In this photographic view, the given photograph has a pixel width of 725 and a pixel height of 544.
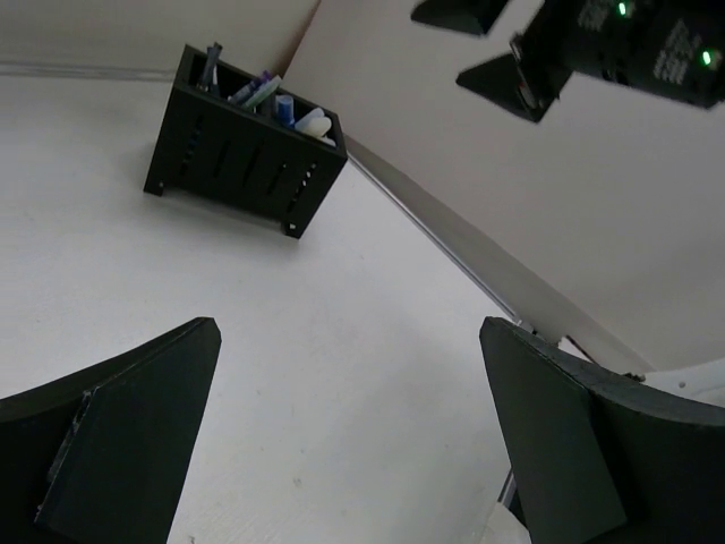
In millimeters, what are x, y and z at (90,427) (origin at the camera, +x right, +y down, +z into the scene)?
(-51, 28, 81)

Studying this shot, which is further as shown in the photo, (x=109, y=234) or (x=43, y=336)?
(x=109, y=234)

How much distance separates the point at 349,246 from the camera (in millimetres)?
621

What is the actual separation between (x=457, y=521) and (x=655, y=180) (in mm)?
551

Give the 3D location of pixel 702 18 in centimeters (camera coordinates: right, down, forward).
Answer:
(18.4, -14.2, 24.1)

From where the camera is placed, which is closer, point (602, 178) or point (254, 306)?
point (254, 306)

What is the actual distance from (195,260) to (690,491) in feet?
1.505

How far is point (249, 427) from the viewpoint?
371 millimetres

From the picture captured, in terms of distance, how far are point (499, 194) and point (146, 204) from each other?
546mm

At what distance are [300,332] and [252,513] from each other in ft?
0.606

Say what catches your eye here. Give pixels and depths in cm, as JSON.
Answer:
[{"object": "container", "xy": [245, 153], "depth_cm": 47.3}]

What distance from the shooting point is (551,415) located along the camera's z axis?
9.6 centimetres

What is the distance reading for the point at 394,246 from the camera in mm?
684

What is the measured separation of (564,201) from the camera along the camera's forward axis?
28.01 inches

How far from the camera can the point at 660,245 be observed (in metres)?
0.663

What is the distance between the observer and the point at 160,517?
0.357 ft

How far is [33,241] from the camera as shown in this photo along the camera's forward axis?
377 millimetres

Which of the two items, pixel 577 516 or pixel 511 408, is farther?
pixel 511 408
